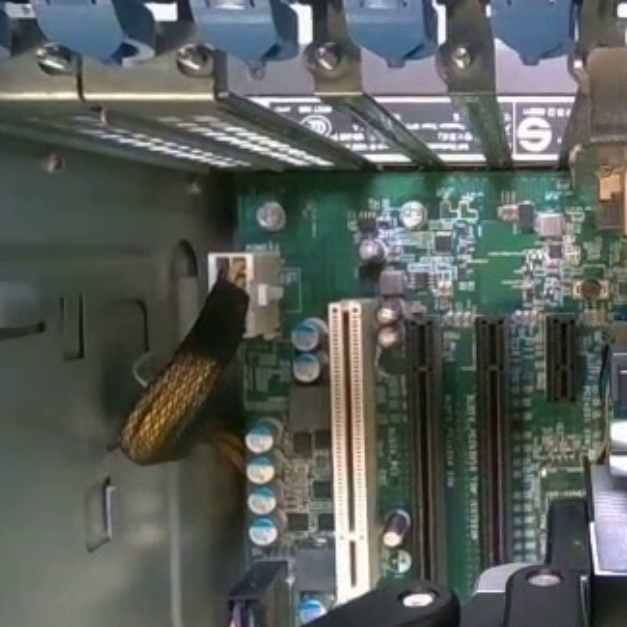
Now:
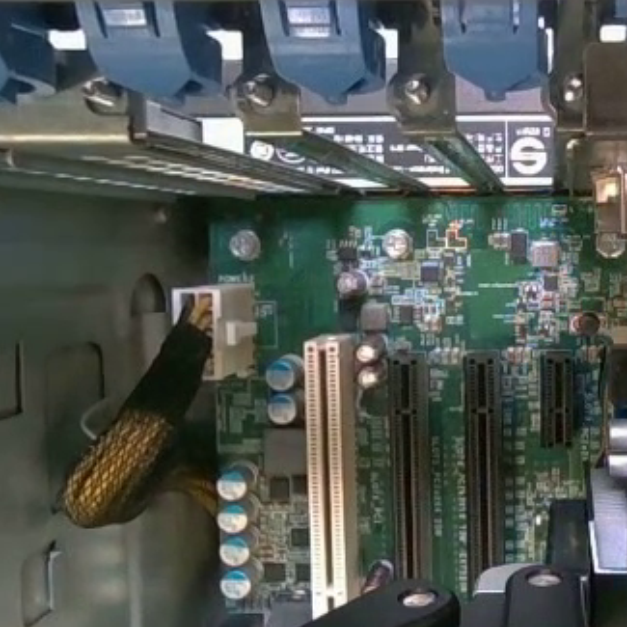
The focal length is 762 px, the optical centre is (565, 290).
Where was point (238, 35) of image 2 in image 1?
[309, 9]
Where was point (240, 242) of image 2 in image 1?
[266, 213]
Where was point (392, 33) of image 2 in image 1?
[442, 8]
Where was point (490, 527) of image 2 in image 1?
[500, 479]
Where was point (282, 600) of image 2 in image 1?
[305, 548]
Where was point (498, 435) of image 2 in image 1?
[507, 392]
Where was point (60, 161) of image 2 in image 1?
[140, 121]
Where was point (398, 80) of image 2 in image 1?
[446, 47]
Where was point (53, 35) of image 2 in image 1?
[153, 7]
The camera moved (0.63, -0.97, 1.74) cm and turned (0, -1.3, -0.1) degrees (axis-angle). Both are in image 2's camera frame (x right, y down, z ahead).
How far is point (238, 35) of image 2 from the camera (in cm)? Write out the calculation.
Same point in image 1: (309, 9)
Lens distortion: small
Without the rotation = (309, 9) rotated by (0, 1.3, 0.1) degrees = (329, 11)
Shift in x = 329 − 238 = 91 px
Pixels from centre = 329 − 565 = -236 px
Depth = (focal length × move right − pixels from centre × move ahead) / shift = (762 × 0.63 − (-236) × 1.74) / 91 = (480.06 − (-410.64)) / 91 = 890.7 / 91 = 9.8 cm
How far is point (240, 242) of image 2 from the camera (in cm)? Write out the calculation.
Same point in image 1: (266, 213)
Lens distortion: small
Without the rotation = (266, 213) rotated by (0, 1.3, 0.1) degrees = (286, 213)
Shift in x = 286 − 240 = 46 px
Pixels from centre = 286 − 565 = -279 px
Depth = (focal length × move right − pixels from centre × move ahead) / shift = (762 × 0.63 − (-279) × 1.74) / 46 = (480.06 − (-485.46)) / 46 = 965.52 / 46 = 21.0 cm
